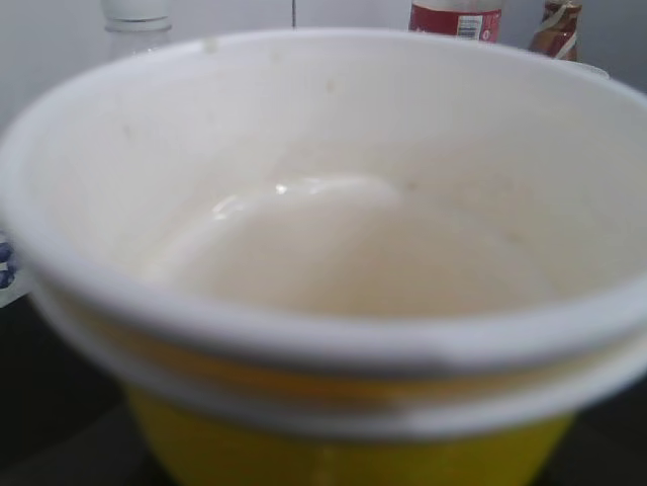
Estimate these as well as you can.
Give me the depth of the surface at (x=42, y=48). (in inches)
14.0 in

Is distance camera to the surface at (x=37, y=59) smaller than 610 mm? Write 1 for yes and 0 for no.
1

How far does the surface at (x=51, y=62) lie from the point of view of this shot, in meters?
0.364 m

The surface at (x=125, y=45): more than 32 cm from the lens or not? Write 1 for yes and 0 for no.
0

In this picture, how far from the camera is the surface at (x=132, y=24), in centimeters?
24.3 cm

